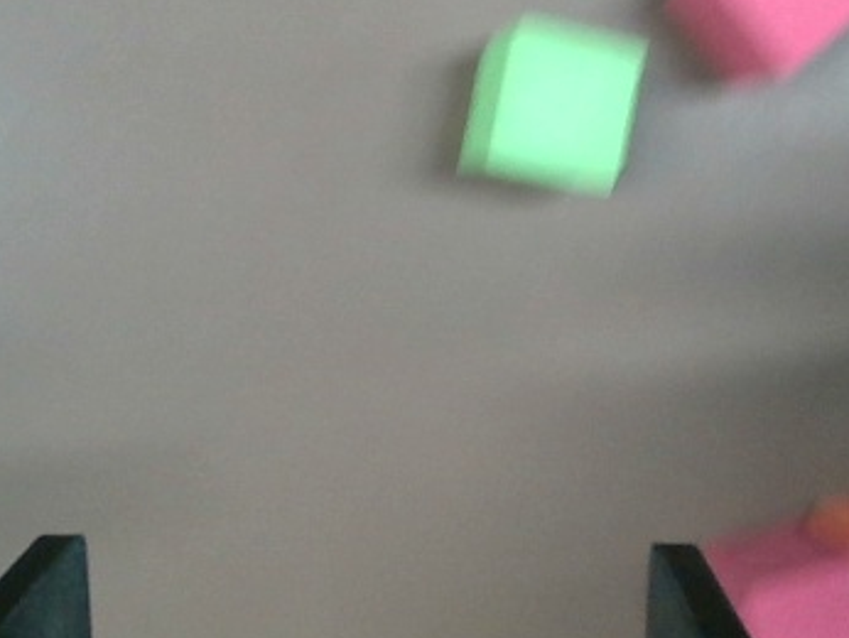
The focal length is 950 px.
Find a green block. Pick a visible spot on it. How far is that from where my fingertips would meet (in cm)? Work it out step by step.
Where the fingertips would meet: pixel (370, 591), depth ≈ 16.4 cm
Green block: pixel (555, 92), depth ≈ 42.3 cm
Ahead = object depth - fingertip depth = 42.3 - 16.4 = 25.9 cm
Right of the fingertips ≈ 6.6 cm
Down from the fingertips ≈ -12.4 cm
Straight-line distance = √(ahead² + right² + down²) = √(25.9² + 6.6² + (-12.4)²) = 29.5 cm
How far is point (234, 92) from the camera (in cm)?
46.3
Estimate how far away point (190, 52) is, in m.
0.46
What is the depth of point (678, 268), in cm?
49.4
